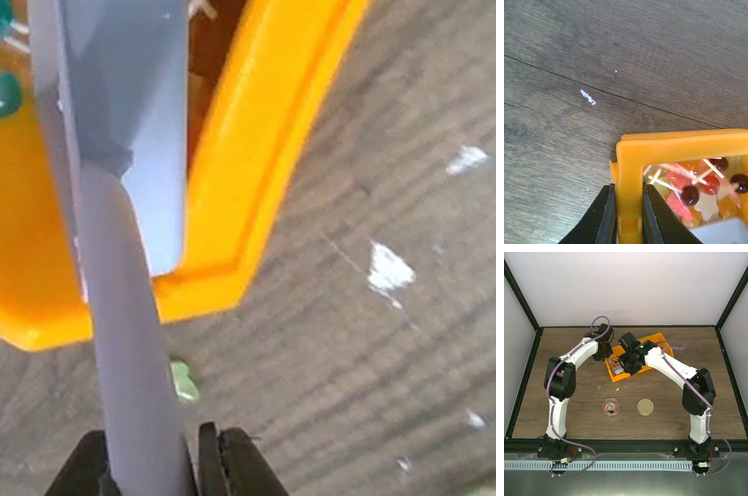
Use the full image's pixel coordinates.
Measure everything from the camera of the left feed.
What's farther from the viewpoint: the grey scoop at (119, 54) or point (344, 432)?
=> Point (344, 432).
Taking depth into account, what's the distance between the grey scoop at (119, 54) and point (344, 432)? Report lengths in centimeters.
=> 18.7 centimeters.
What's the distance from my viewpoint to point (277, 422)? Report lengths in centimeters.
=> 27.8 centimeters.
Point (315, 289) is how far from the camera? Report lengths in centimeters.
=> 24.1 centimeters.
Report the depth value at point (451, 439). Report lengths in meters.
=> 0.256 meters.
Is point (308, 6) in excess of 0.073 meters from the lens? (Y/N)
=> Y.
